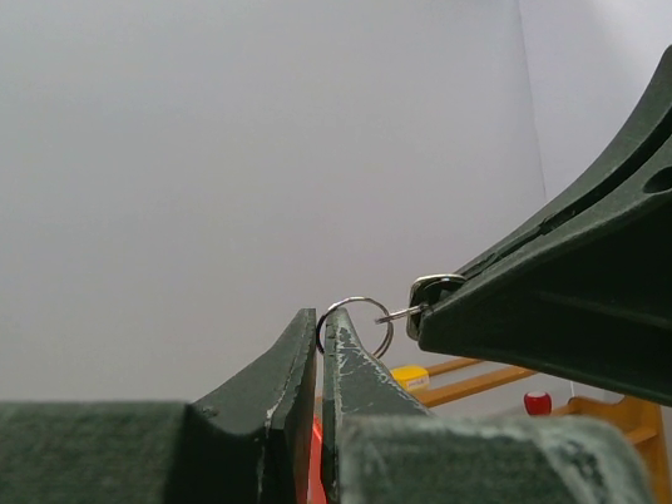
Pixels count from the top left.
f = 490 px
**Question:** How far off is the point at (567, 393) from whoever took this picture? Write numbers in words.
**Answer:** Eight hundred twenty-nine millimetres

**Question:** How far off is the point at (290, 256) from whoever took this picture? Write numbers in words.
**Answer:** Six hundred seventy-three millimetres

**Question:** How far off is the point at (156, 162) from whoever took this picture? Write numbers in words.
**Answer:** Six hundred nine millimetres

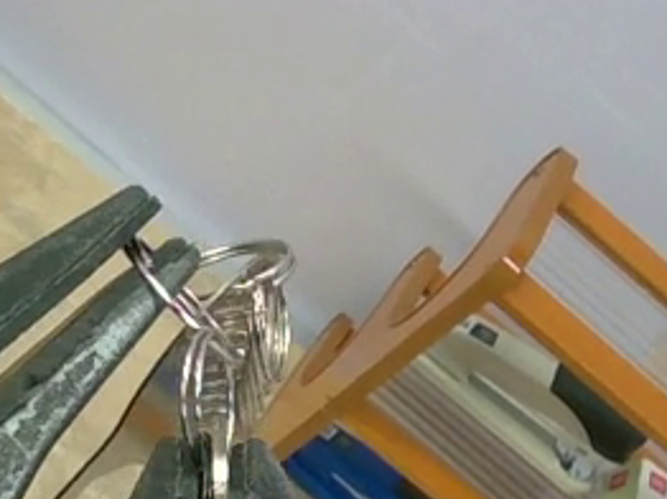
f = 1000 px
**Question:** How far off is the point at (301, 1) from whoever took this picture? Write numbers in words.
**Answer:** Six hundred fifty-six millimetres

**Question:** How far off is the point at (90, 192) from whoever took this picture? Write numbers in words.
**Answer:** Seven hundred forty-three millimetres

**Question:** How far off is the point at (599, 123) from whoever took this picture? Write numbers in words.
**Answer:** Six hundred twenty-three millimetres

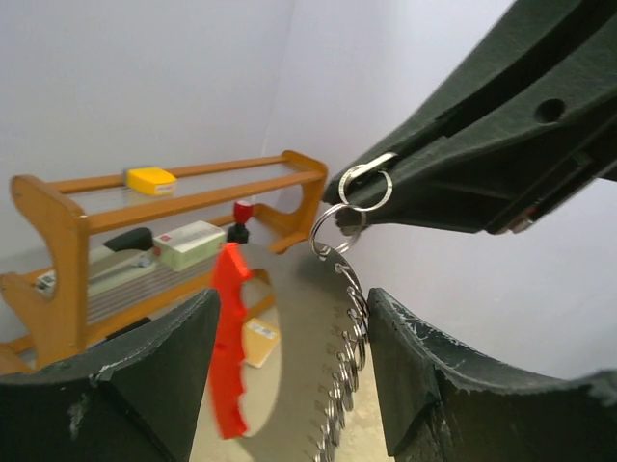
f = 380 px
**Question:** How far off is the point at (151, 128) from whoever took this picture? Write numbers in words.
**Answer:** Five hundred ninety-two millimetres

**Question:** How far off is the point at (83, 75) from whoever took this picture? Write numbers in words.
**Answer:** Four hundred seventy-four millimetres

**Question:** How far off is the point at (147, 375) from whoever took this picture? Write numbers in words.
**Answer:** Eighty-one millimetres

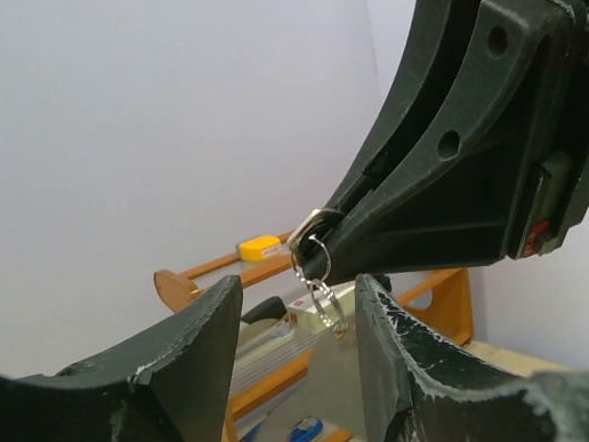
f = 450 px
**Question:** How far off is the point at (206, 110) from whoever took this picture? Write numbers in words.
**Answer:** Six hundred seventy-three millimetres

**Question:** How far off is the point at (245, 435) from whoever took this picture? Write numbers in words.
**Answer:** Six hundred eight millimetres

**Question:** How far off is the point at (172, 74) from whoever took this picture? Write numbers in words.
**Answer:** Six hundred thirty-nine millimetres

